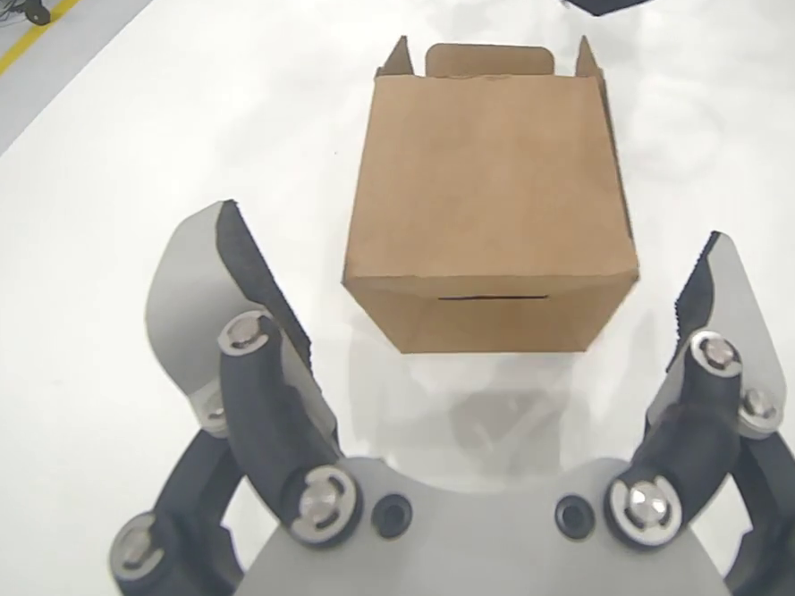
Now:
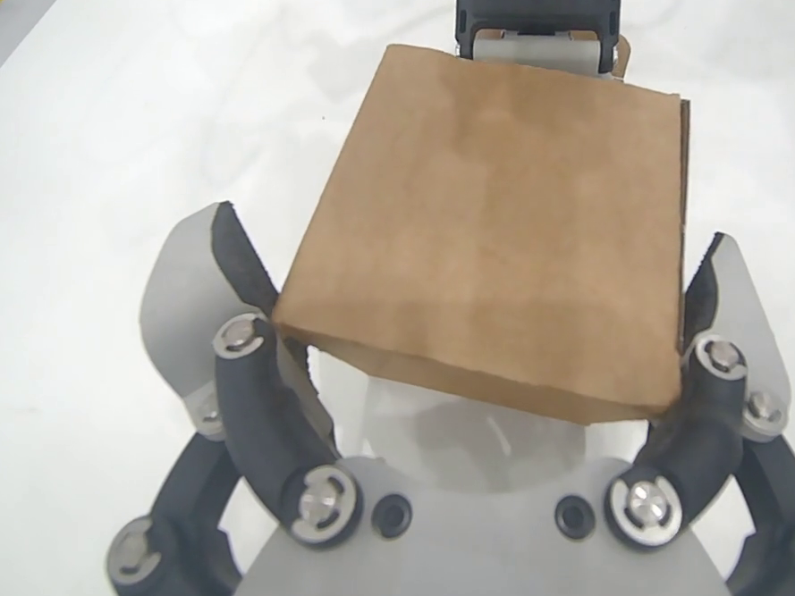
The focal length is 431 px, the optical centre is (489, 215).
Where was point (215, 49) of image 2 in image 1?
[252, 85]
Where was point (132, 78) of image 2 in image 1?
[179, 104]
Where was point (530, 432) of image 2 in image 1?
[479, 444]
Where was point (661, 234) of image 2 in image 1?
[574, 275]
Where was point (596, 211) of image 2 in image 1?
[523, 252]
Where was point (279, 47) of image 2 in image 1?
[306, 87]
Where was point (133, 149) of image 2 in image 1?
[173, 166]
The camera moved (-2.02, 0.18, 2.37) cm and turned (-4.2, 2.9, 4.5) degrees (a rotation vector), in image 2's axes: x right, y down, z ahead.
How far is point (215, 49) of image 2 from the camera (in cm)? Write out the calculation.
Same point in image 1: (252, 85)
Lens distortion: too large to triangulate
Depth ≈ 22.9 cm
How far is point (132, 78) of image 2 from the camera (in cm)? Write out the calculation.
Same point in image 1: (179, 104)
Lens distortion: too large to triangulate
Depth ≈ 22.1 cm
